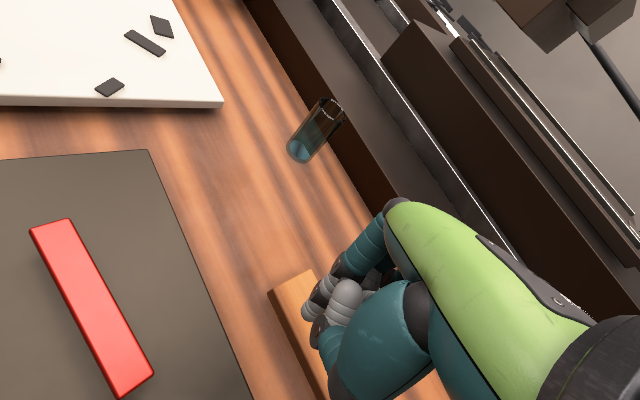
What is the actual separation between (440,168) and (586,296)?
0.222 m

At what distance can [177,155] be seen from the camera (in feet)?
0.870

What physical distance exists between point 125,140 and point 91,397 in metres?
0.187

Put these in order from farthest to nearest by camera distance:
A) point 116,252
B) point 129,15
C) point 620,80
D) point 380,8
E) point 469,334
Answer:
point 380,8 > point 620,80 > point 129,15 > point 116,252 > point 469,334

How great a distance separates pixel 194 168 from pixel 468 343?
0.848ft

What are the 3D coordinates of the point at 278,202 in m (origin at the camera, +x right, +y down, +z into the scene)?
(-0.044, 0.003, 0.303)

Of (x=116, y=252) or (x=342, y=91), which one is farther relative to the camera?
(x=342, y=91)

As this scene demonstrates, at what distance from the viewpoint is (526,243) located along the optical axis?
1.202ft

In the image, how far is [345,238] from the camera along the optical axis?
1.086 ft

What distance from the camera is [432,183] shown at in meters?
0.409

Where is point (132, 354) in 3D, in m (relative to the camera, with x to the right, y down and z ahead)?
(-0.096, 0.079, 0.148)

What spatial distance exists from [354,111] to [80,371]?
0.359 m

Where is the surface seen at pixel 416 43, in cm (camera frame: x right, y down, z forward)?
(13.7, -22.2, 40.9)

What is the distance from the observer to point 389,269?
0.172 m

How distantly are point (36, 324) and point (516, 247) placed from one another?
18.20 inches

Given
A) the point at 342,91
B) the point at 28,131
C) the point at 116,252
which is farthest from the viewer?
the point at 342,91

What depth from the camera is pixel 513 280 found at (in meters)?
0.080

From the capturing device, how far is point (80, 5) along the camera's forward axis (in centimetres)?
26.4

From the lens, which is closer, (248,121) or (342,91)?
(248,121)

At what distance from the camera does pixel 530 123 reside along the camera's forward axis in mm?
371

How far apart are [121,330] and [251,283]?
10.4 centimetres

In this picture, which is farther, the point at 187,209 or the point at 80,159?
the point at 187,209

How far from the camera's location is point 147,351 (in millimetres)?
170
